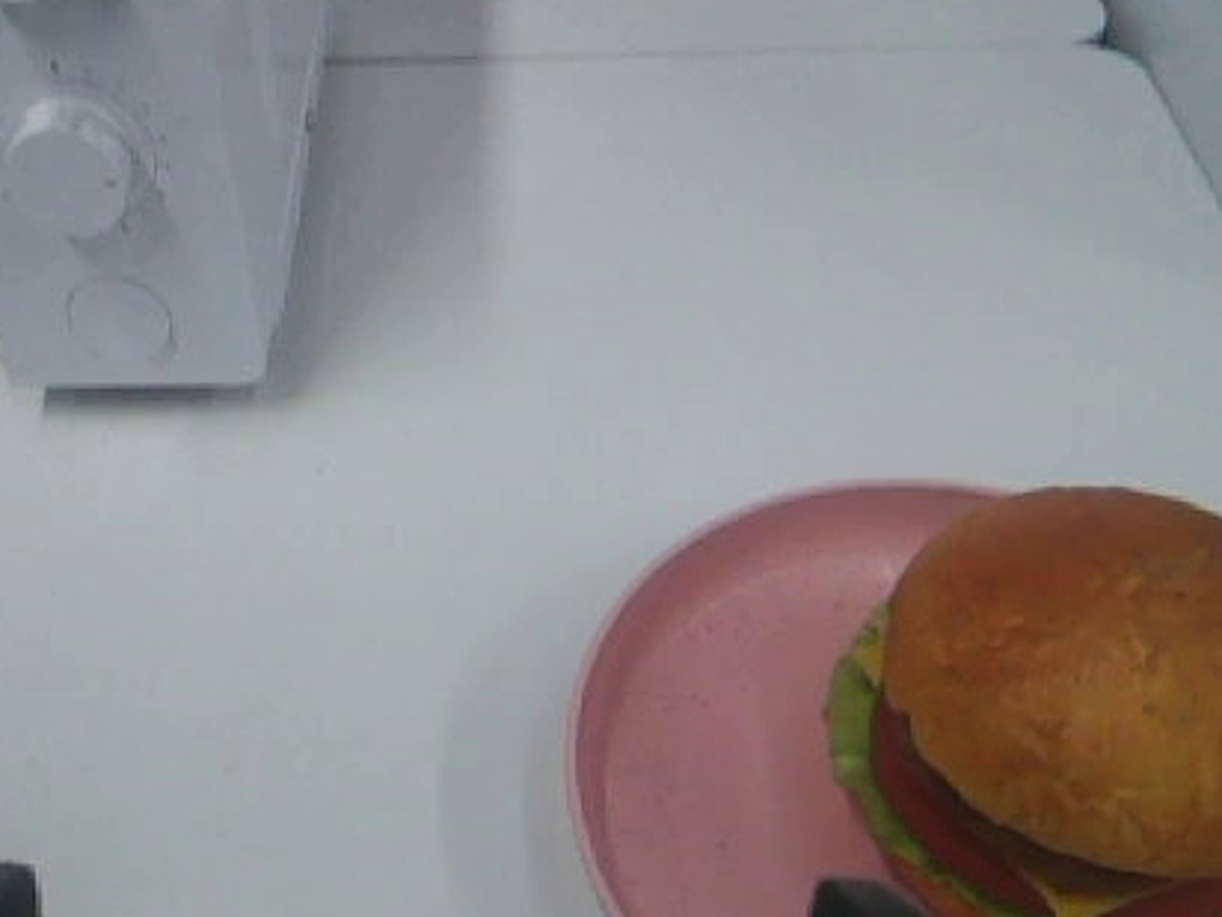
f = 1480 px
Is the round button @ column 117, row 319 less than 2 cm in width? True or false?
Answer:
False
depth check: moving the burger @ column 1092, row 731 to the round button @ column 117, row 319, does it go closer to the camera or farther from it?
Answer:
Farther
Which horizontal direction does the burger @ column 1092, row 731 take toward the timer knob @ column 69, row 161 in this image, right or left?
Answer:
Left
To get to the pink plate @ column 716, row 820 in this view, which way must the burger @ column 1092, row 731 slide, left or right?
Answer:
Left
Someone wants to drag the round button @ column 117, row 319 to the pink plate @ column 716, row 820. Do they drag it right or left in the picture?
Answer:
Right
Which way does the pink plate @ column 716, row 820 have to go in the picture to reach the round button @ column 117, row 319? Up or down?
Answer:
Up
